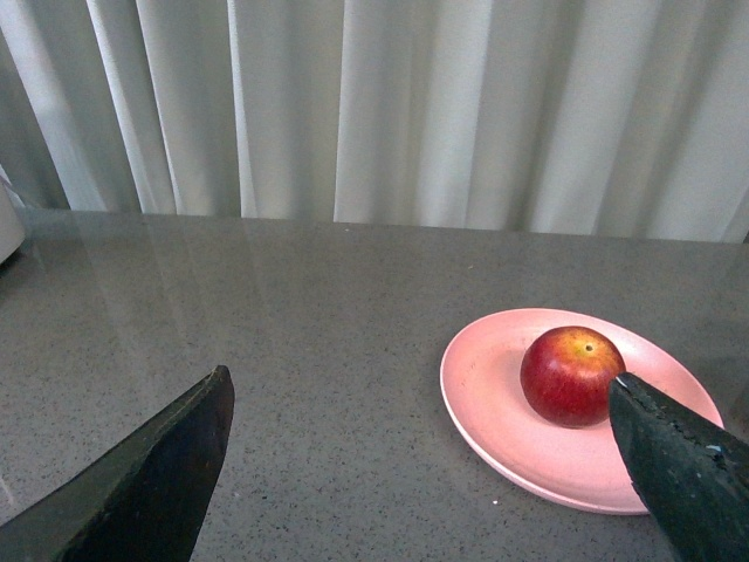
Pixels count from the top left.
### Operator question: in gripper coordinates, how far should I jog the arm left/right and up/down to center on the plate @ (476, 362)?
Right 9.1 centimeters, then down 21.8 centimeters.

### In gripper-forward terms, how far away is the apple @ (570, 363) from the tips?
~20.2 centimeters.

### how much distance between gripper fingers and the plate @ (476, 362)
~36.4 centimeters.

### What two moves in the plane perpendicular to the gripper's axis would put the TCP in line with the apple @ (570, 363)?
Right 14.2 centimeters, then down 15.8 centimeters.

